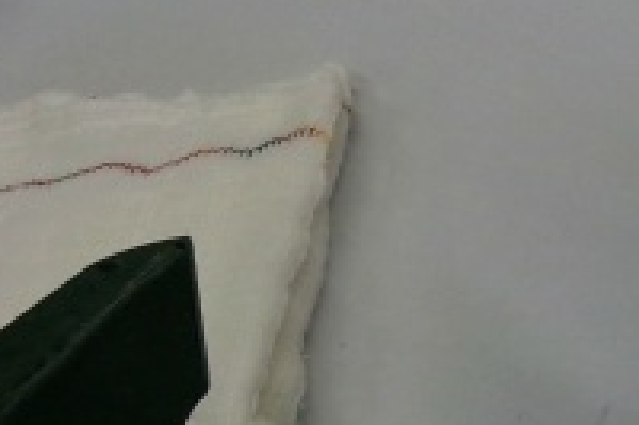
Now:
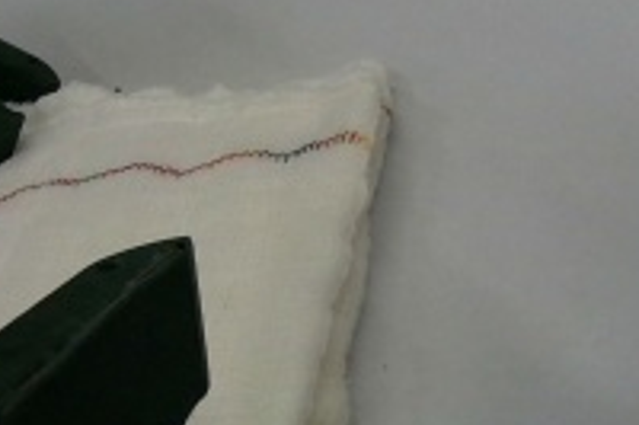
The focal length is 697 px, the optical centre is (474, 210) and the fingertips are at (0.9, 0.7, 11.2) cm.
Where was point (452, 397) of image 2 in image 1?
[404, 370]
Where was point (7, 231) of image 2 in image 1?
out of view
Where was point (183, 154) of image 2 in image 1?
[152, 153]
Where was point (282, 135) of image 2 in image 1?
[247, 133]
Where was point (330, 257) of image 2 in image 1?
[288, 242]
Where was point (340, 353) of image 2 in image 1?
[297, 331]
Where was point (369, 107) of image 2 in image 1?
[328, 104]
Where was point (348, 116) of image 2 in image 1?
[308, 113]
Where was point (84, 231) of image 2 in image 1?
[56, 227]
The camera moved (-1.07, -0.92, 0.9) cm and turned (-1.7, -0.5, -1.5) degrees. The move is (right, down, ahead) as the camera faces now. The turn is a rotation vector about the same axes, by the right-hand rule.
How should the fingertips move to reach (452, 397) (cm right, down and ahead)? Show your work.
Match in image 1: (404, 370)
Lens distortion: small
Corrected for the turn = (404, 370) rotated by (1.7, 0.5, 1.5) degrees = (407, 346)
Shift in y = 346 - 397 = -51 px
Pixels from centre = 346 - 210 = 136 px
Depth = (focal length * move down - pixels from centre * move ahead) / shift = (697 * (-0.92) - 136 * 0.9) / (-51) = (-641.24 - 122.4) / (-51) = -763.64 / (-51) = 15.0 cm
Right of the camera = (x - centre x) * depth / focal length = (452 - 474) * 15.0 / 697 = -0.5 cm
Down from the camera = (y - centre y) * depth / focal length = (397 - 210) * 15.0 / 697 = 4.0 cm
Offset = (right, down, depth) - fingertips = (-0.5, 4.0, 15.0) - (0.9, 0.7, 11.2) = (-1.4, 3.3, 3.8) cm
Between the fingers? no
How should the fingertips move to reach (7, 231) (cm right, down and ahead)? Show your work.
Match in image 1: out of view, so can't triangulate
Depth by eye ≈ 18.3 cm
Right of the camera = (x - centre x) * depth / focal length = (7 - 474) * 18.3 / 697 = -12.3 cm
Down from the camera = (y - centre y) * depth / focal length = (231 - 210) * 18.3 / 697 = 0.6 cm
Offset = (right, down, depth) - fingertips = (-12.3, 0.6, 18.3) - (0.9, 0.7, 11.2) = (-13.2, -0.1, 7.1) cm
Between the fingers? no
